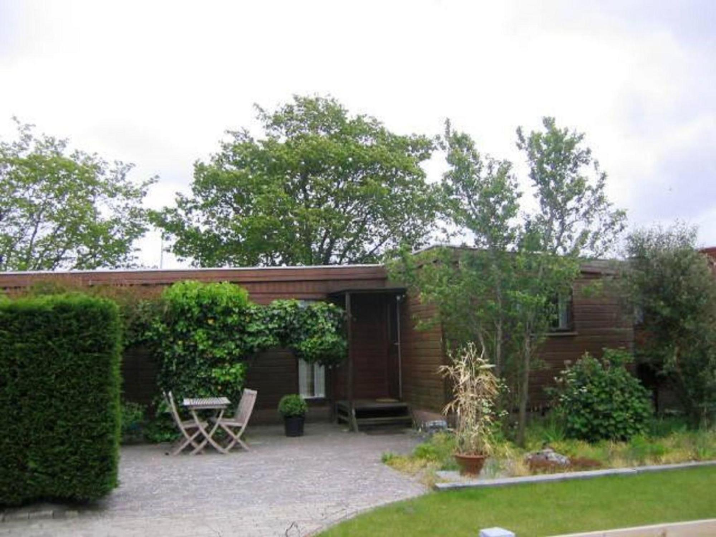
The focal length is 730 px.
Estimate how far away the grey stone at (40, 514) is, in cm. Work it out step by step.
Endpoints: (29, 515), (53, 514)
Physical size: about 22.3 cm
Size in pixels = sqrt((53 - 29)^2 + (515 - 514)^2) = 24 px
Depth = focal length * physical size / size in pixels = 730 * 22.3 / 24 = 678.3 cm
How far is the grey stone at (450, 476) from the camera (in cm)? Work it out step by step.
Endpoints: (437, 476), (461, 477)
Physical size: about 27.2 cm
Size in pixels = sqrt((461 - 437)^2 + (477 - 476)^2) = 24 px
Depth = focal length * physical size / size in pixels = 730 * 27.2 / 24 = 827.3 cm
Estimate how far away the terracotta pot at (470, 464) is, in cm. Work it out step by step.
Endpoints: (455, 458), (485, 458)
Physical size: about 33.1 cm
Size in pixels = 485 - 455 = 30 px
Depth = focal length * physical size / size in pixels = 730 * 33.1 / 30 = 805.4 cm
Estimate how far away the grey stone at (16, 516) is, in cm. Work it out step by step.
Endpoints: (0, 517), (28, 513)
Physical size: about 25.3 cm
Size in pixels = sqrt((28 - 0)^2 + (517 - 513)^2) = 28 px
Depth = focal length * physical size / size in pixels = 730 * 25.3 / 28 = 659.6 cm
